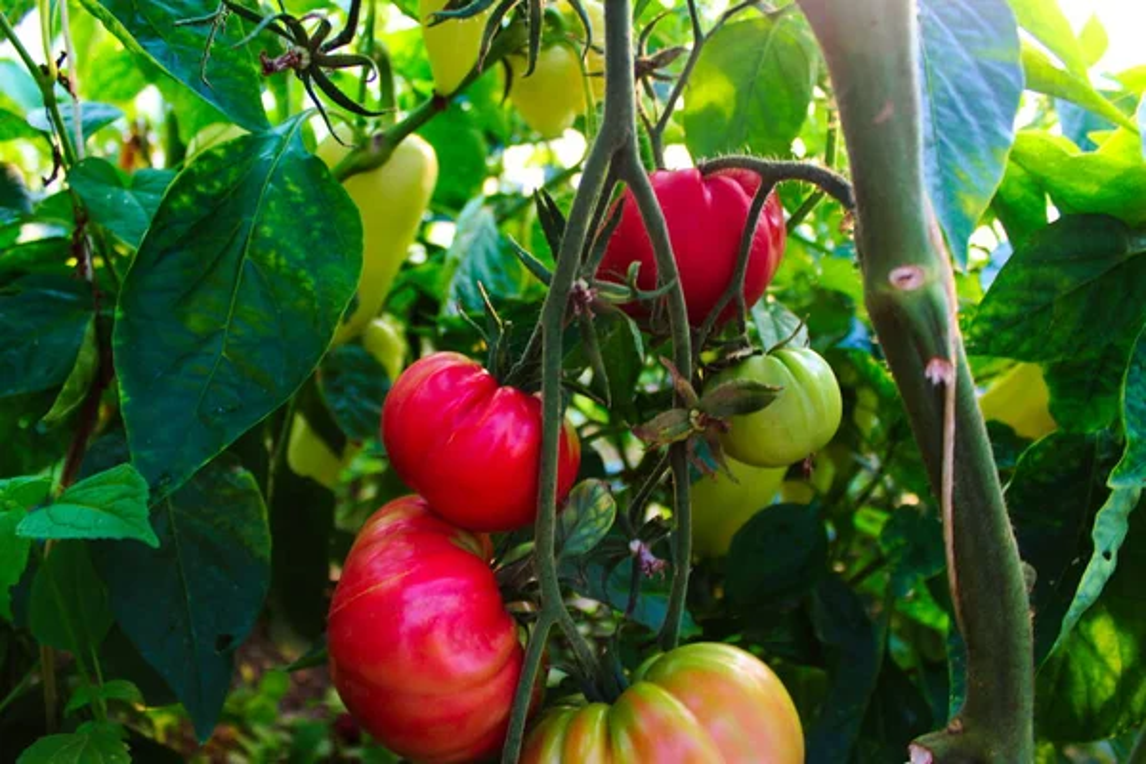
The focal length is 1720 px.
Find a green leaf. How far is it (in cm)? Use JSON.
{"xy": [232, 300], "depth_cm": 65.1}
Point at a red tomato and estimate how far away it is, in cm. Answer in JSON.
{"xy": [470, 444], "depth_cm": 61.2}
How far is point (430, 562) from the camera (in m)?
0.624
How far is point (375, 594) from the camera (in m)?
0.623
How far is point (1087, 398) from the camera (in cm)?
73.2
